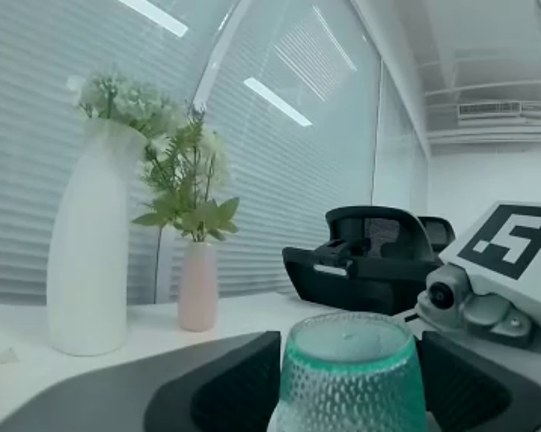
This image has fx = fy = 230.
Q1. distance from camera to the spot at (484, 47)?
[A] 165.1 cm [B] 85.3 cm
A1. A

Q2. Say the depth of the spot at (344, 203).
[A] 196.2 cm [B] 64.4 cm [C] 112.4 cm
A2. C

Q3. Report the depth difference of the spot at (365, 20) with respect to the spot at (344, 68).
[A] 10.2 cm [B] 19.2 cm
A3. B

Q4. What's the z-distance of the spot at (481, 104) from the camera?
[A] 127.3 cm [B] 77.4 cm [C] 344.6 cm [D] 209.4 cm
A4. D

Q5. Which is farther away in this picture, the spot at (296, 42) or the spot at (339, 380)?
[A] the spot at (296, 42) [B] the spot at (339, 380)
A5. A

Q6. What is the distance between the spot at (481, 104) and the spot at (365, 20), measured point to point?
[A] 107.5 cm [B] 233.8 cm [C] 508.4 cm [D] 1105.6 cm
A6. B

